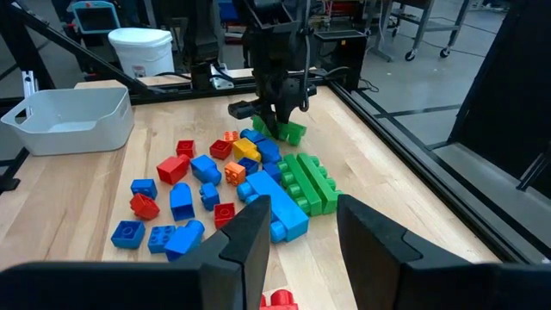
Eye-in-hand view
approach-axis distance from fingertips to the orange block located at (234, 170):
0.345 m
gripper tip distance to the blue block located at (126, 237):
0.362 m
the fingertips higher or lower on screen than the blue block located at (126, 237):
higher
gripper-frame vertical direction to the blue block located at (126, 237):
down
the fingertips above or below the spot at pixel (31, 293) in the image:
above
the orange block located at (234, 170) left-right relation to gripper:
left
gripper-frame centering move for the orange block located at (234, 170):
0.084 m to the left and 0.136 m down
